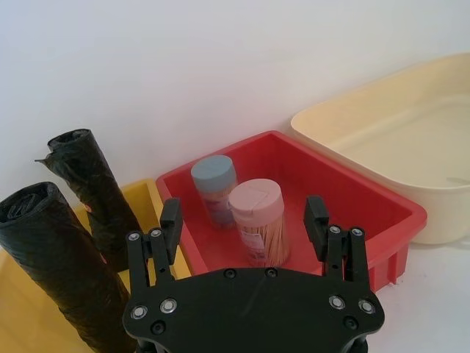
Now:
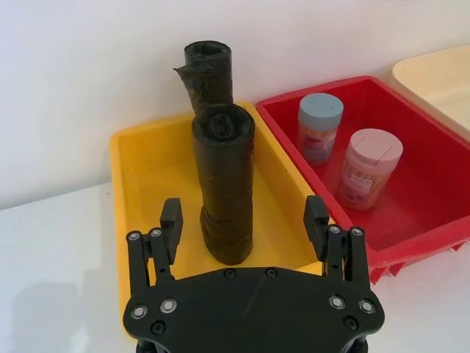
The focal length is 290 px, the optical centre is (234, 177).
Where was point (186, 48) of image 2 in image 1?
[51, 139]
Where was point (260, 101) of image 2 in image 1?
[161, 175]
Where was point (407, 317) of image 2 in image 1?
out of view
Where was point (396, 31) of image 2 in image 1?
[283, 87]
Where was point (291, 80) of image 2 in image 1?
[190, 150]
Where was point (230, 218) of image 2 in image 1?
[74, 306]
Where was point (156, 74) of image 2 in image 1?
[41, 169]
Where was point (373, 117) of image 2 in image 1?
[285, 168]
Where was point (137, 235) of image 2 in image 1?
on the gripper
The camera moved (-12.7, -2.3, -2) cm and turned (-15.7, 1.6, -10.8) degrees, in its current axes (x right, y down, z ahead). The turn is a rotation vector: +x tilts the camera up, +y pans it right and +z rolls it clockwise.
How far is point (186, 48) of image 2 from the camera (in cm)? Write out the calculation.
In image 1: (51, 139)
Lens distortion: small
Corrected for the turn = (51, 139) rotated by (15.7, -1.6, 10.8) degrees = (40, 12)
Parallax in x = 40 - 186 = -146 px
Pixels from centre = 40 - 234 = -194 px
Depth = (focal length * move right - pixels from centre * move ahead) / parallax = (290 * (-12.7) - (-194) * (-2)) / (-146) = (-3683 - 388) / (-146) = -4071 / (-146) = 27.9 cm
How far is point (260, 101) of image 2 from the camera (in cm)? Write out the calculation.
In image 1: (161, 175)
Lens distortion: small
Corrected for the turn = (161, 175) rotated by (15.7, -1.6, 10.8) degrees = (158, 78)
Parallax in x = 158 - 260 = -102 px
Pixels from centre = 158 - 234 = -76 px
Depth = (focal length * move right - pixels from centre * move ahead) / parallax = (290 * (-12.7) - (-76) * (-2)) / (-102) = (-3683 - 152) / (-102) = -3835 / (-102) = 37.6 cm
